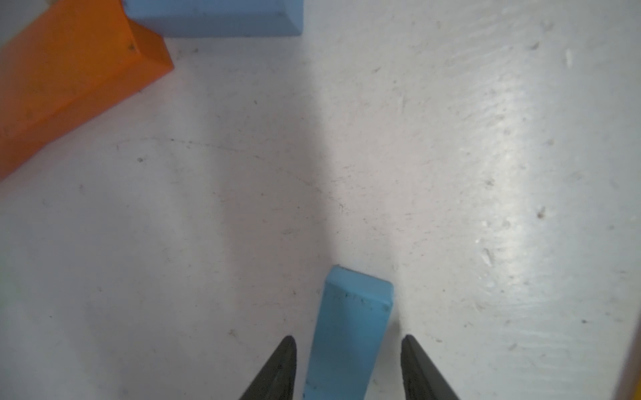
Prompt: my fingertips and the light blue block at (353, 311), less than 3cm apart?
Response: yep

